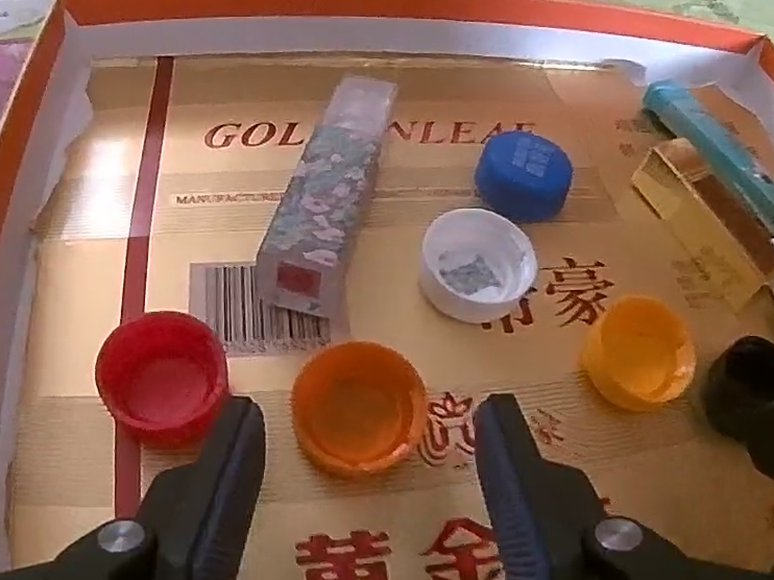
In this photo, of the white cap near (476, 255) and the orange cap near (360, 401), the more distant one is the white cap.
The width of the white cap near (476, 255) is three centimetres.
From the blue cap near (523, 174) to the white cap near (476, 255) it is three centimetres.
